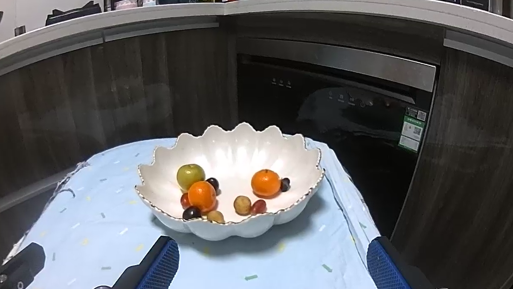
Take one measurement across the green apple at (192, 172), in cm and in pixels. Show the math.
True size ≈ 4.6 cm
Edges: (177, 183), (201, 167)
Apparent size = √((201 − 177)² + (183 − 167)²) = 29 px
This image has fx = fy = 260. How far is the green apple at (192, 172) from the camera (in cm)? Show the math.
Depth = focal length × true size ÷ apparent size = 260 × 4.6 ÷ 29 = 41.2 cm
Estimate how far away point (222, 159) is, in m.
0.491
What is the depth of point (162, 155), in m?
0.431
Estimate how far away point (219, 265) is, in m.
0.298
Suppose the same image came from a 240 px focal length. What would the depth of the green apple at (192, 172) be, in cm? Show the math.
Depth = focal length × true size ÷ apparent size = 240 × 4.6 ÷ 29 = 38.1 cm
